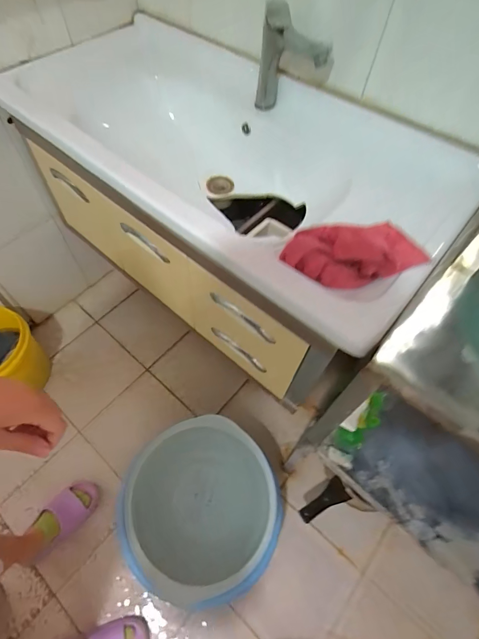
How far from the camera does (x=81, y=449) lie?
3.538 feet

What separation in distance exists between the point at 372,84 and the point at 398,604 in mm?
1220

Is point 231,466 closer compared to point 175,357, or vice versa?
point 231,466

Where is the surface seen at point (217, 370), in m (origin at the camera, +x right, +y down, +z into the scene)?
(-0.077, 0.176, 1.212)

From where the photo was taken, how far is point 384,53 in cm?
66.4

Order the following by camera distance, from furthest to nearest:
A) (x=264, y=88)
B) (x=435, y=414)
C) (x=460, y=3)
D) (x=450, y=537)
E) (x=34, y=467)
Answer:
(x=34, y=467), (x=264, y=88), (x=450, y=537), (x=460, y=3), (x=435, y=414)

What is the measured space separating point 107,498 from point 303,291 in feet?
2.875

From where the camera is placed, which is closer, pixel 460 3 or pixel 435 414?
pixel 435 414

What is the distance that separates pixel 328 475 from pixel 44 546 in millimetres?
799

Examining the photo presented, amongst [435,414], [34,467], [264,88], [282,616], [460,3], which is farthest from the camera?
[34,467]

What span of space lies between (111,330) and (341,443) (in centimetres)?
89.4

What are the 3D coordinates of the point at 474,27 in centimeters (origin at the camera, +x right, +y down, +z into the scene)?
(38.6, -48.1, 57.7)

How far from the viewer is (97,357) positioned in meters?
1.236

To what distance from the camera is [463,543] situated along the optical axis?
69.8cm

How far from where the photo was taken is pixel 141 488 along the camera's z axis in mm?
988

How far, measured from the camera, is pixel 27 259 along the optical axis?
1.201 metres

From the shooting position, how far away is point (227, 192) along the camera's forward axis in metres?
0.837

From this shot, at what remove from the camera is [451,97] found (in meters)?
0.660

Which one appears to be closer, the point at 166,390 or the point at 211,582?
the point at 211,582

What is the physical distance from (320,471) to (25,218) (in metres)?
1.214

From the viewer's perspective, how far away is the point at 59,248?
1.205 meters

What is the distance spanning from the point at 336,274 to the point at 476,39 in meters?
0.474

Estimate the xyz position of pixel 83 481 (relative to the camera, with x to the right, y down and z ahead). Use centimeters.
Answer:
(-46.0, 47.6, 101.8)
